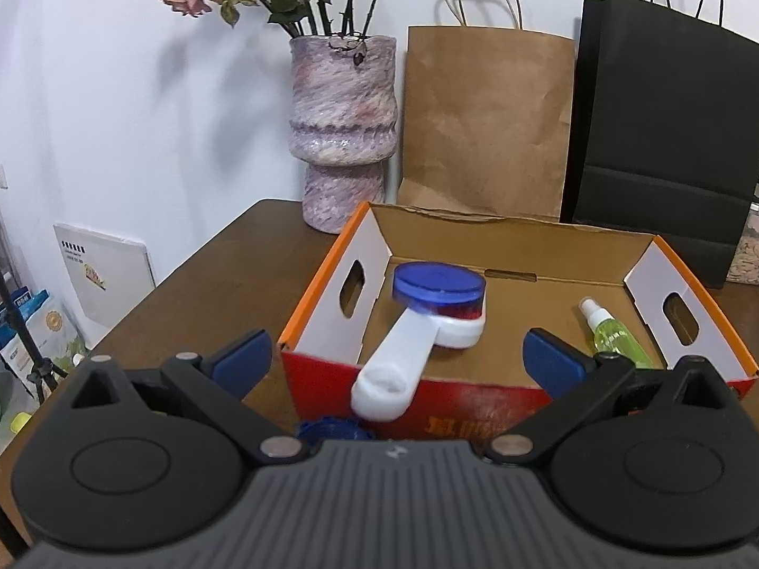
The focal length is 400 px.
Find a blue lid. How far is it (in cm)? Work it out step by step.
Location: (422, 281)
Edge pixels: (393, 279), (484, 288)
Size in pixels = √((484 − 393)² + (288 − 279)²) = 91 px
Physical size ≈ 6.3 cm
Depth = focal length × physical size / size in pixels = 400 × 6.3 / 91 = 27.7 cm
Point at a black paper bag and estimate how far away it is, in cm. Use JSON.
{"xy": [671, 92], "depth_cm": 33.4}
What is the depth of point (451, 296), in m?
0.254
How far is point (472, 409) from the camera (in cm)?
20.4
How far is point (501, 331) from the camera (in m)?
0.337
